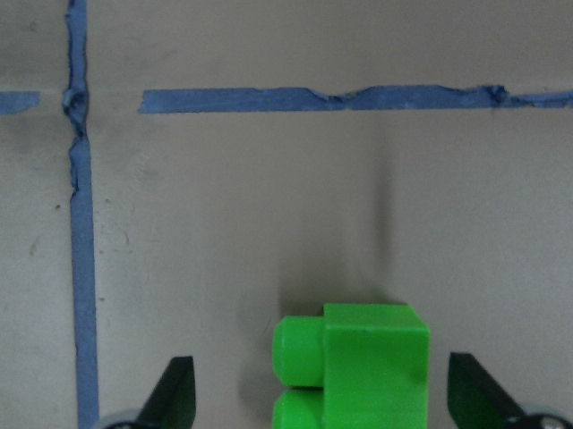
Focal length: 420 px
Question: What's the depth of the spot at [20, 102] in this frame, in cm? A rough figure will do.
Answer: Its depth is about 19cm.

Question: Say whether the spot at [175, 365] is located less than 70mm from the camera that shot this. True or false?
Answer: false

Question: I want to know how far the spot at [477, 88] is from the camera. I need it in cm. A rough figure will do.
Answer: It's roughly 18cm from the lens.

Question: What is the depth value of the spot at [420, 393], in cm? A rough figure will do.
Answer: Looks like 15cm.

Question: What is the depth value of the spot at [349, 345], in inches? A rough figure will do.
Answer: Its depth is about 6in.

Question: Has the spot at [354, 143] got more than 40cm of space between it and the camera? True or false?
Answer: false

